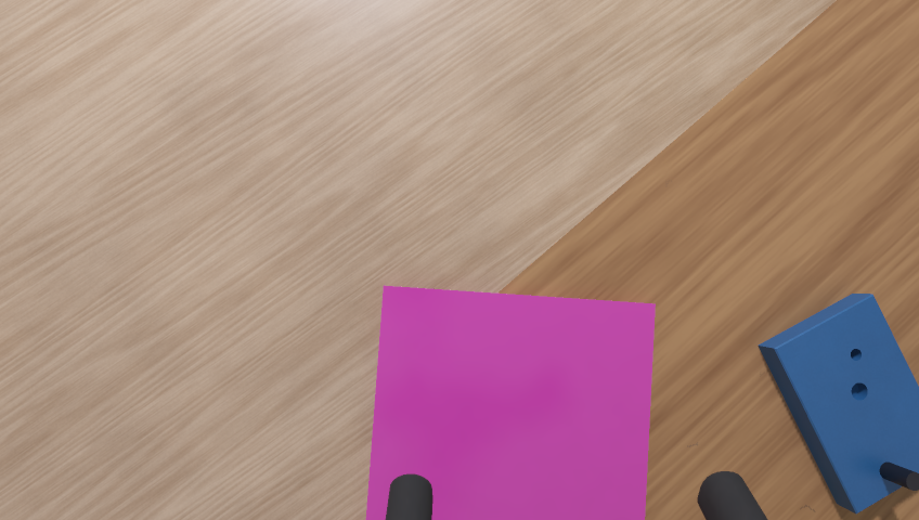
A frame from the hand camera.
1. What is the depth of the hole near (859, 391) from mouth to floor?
0.004 m.
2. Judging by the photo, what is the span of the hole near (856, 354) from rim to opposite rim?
0.005 m.
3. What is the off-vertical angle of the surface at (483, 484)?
90°.
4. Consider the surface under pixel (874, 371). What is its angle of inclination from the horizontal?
0°.
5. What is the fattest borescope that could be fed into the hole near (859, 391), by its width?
0.007 m.
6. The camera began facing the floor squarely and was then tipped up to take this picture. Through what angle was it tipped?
6°.
